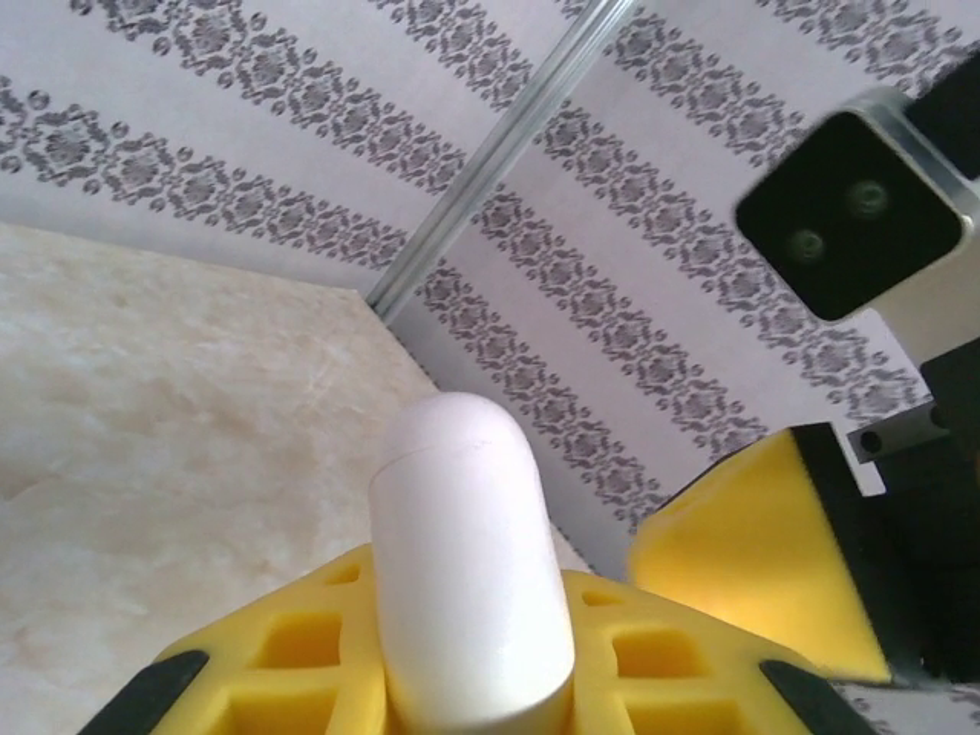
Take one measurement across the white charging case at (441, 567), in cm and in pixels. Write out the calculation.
True size ≈ 2.0 cm
Opposite edges: (376, 573), (556, 558)
Size in pixels = √((556 - 376)² + (573 - 558)²) = 181 px
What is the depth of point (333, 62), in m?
0.574
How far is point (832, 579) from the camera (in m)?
0.136
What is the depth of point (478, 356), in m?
0.834
